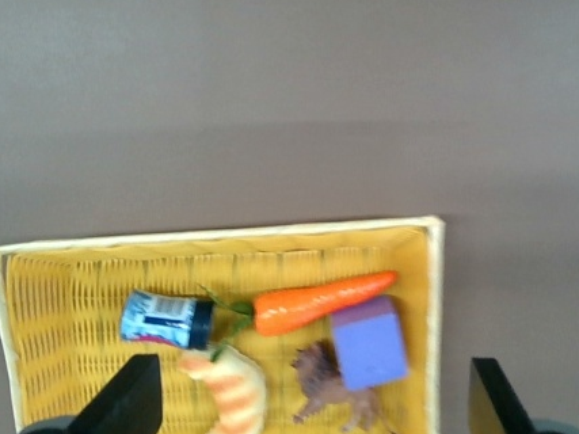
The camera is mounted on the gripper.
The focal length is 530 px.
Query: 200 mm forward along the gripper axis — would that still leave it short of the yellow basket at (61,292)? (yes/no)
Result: Yes
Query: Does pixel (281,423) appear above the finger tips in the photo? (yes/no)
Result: No
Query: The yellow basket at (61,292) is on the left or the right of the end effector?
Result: left
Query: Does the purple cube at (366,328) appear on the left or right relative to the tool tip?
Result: right
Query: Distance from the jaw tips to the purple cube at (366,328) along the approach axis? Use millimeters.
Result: 304
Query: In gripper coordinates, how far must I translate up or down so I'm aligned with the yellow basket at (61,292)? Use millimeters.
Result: down 89
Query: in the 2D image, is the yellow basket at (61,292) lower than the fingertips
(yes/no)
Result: No
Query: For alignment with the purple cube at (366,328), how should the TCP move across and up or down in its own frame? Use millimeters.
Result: right 24, down 113
